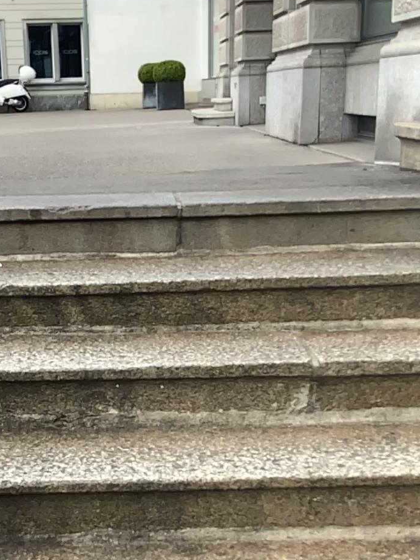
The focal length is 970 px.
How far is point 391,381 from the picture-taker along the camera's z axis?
8.91ft

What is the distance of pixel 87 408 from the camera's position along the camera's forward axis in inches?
102

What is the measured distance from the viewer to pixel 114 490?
2.32 m

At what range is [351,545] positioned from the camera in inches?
87.9

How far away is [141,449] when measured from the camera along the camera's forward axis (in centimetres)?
239

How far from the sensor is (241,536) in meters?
2.25

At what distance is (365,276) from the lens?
299 centimetres

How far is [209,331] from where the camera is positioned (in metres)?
2.83

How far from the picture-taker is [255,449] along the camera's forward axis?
7.86ft
